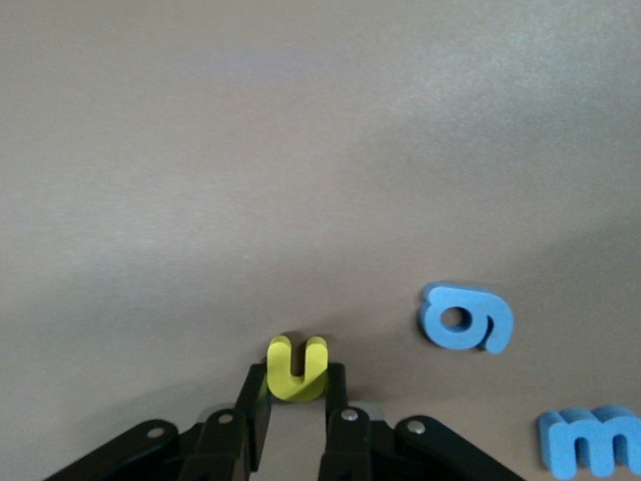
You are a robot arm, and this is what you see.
> Figure out the length of the blue rounded letter @ (468, 317). (Unit: centimeters) Number only.
3.5
> The blue rounded letter @ (468, 317) — how wide is it in reality, in centimeters? Number only.
2.5
> Estimate the distance from the camera to the blue rounded letter @ (468, 317). (Unit: centimeters) Number only.
15.1
> What is the depth value of the blue m-shaped letter @ (592, 441), in centimeters? Number only.
14.9
